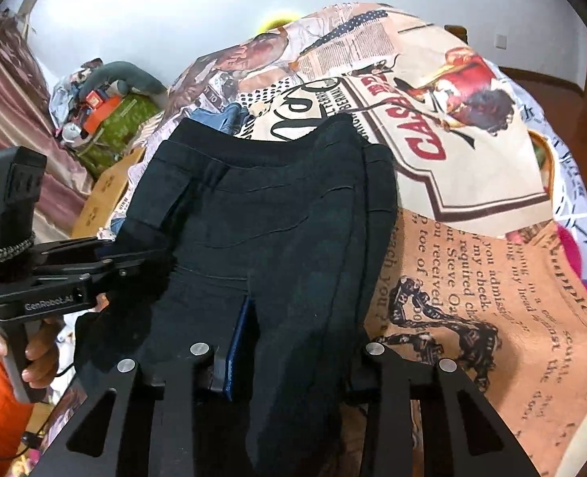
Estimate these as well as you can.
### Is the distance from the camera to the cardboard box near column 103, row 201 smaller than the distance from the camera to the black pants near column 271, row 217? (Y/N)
N.

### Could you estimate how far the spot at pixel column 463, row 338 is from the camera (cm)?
11.8 centimetres.

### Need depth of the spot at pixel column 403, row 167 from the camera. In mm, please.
195 millimetres.

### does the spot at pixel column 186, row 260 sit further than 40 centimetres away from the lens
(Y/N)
N.

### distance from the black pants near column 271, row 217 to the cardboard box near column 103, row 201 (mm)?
754 millimetres.

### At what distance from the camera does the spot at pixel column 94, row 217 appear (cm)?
59.5 centimetres.

